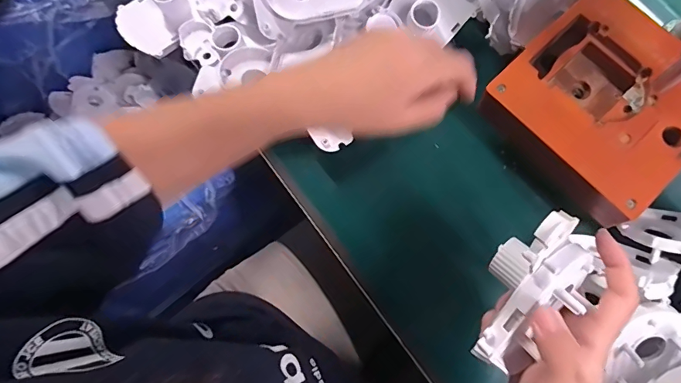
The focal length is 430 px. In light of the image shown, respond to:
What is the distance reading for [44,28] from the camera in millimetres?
682

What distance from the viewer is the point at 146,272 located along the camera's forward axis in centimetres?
57.8

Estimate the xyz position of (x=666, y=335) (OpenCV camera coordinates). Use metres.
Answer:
(0.232, 0.103, 0.283)

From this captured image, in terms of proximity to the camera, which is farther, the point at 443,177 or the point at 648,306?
the point at 443,177

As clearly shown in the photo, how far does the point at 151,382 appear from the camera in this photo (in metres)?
0.235

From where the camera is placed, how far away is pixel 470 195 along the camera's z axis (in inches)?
14.99

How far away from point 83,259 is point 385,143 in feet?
0.766

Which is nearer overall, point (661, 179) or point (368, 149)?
point (661, 179)

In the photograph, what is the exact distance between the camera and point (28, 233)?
27.1cm

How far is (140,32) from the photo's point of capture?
1.454ft

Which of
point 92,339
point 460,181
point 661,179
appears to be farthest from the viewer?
point 460,181

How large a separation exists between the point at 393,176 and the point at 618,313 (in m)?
0.208

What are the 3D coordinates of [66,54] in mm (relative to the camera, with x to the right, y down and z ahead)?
(-430, -222, 750)

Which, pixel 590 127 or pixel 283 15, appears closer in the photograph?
pixel 590 127

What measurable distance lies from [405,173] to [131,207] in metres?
0.212

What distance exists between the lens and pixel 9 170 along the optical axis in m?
0.282

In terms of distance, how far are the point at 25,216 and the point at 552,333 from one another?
0.294m

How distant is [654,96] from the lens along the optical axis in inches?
12.18

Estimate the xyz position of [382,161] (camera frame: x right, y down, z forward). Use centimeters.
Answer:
(4.0, -2.8, 38.7)

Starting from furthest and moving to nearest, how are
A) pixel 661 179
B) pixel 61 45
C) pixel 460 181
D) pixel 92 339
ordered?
pixel 61 45 → pixel 460 181 → pixel 661 179 → pixel 92 339

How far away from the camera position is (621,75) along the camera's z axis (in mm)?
336

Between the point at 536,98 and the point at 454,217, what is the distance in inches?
4.91

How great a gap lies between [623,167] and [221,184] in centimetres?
45.2
